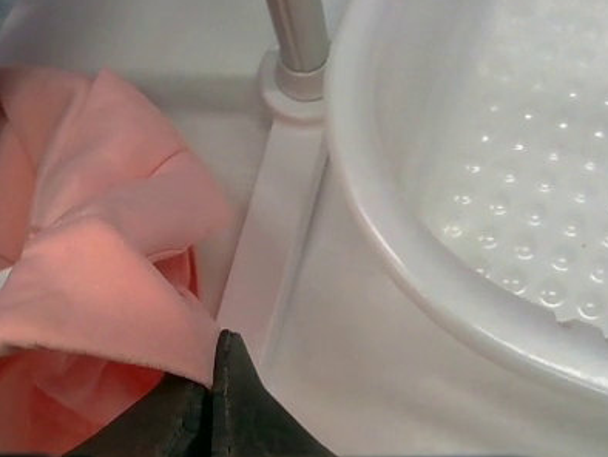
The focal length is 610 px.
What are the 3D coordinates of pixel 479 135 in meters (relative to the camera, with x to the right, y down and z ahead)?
(0.088, -0.047, 0.326)

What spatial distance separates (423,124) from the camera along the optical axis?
1.040ft

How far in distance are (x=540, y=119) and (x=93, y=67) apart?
0.26 metres

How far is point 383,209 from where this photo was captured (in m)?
0.17

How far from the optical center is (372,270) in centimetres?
31.4

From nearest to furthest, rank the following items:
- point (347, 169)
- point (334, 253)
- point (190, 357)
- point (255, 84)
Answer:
point (190, 357) < point (347, 169) < point (334, 253) < point (255, 84)

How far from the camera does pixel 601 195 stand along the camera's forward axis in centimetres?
31.1

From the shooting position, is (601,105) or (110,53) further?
(110,53)

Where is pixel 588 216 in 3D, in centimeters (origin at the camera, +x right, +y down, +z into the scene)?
(13.6, -0.5, 30.8)

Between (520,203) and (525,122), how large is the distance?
0.141 feet

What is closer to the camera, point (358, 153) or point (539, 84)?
point (358, 153)

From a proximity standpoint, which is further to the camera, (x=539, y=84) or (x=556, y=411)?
(x=539, y=84)

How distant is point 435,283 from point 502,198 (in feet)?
0.54

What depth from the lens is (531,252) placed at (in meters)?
0.31

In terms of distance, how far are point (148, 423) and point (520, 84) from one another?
0.30 meters

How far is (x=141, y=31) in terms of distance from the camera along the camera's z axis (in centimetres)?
37.4

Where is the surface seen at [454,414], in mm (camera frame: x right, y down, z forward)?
(70, 87, 289)

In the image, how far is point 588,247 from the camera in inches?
11.97

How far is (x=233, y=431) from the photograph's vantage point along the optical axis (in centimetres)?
8.5

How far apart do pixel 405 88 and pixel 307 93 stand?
0.08 m

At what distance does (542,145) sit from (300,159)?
121 millimetres

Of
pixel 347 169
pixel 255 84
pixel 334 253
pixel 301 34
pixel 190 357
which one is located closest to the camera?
pixel 190 357

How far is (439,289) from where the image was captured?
16.4cm
